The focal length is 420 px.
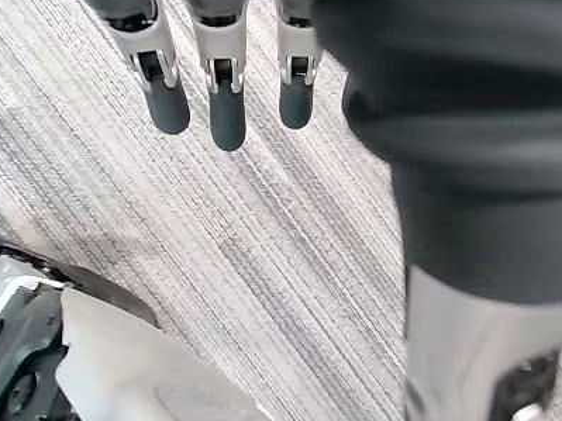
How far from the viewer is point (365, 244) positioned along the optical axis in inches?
21.55

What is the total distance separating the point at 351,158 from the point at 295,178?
8.9 cm

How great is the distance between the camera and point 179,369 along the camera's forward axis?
0.123 m

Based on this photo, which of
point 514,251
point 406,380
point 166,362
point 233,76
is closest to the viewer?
point 514,251

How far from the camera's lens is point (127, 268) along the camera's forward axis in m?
0.437

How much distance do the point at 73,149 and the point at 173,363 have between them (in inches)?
14.81

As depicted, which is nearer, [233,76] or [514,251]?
[514,251]

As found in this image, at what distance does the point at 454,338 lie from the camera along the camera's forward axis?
6.7cm

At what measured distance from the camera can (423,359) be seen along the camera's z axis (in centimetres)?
7.4

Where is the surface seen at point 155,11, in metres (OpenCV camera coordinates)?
(-0.036, -0.057, 0.118)

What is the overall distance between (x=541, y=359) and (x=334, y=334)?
46.3 cm

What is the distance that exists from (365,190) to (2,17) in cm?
45.8

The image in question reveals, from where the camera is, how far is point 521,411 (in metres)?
0.071

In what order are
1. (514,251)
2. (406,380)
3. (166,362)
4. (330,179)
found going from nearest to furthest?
(514,251), (406,380), (166,362), (330,179)

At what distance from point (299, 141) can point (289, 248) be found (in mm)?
136

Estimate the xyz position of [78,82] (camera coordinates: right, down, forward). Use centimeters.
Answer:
(-21.8, -13.8, 44.4)

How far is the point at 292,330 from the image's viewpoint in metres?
0.491

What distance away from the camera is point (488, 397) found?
70mm

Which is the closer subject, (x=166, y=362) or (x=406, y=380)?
(x=406, y=380)

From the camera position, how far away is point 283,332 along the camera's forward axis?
0.487 m

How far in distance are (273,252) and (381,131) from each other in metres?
0.449

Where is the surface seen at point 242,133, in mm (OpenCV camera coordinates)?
(-16, -33, 178)

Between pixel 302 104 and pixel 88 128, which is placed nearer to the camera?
pixel 302 104
